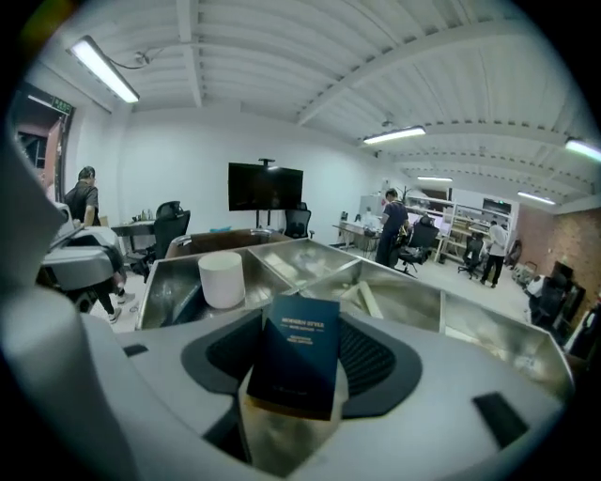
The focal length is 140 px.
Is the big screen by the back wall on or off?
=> It looks off, the panel is black.
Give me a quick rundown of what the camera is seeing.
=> Fisheye view of a white-walled workshop or office with a ribbed ceiling, strip lights and a few people around. Up close there's a divided metallic bin holding a white cylinder, with a dark blue item with printed text in front of it at the gripper. Further back are office chairs, desks, shelving and a large screen on a stand.
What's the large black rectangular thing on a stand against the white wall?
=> a TV or display screen
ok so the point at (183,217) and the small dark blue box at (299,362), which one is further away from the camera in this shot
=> point at (183,217)
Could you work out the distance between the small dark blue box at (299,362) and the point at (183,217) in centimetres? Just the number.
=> 177.9
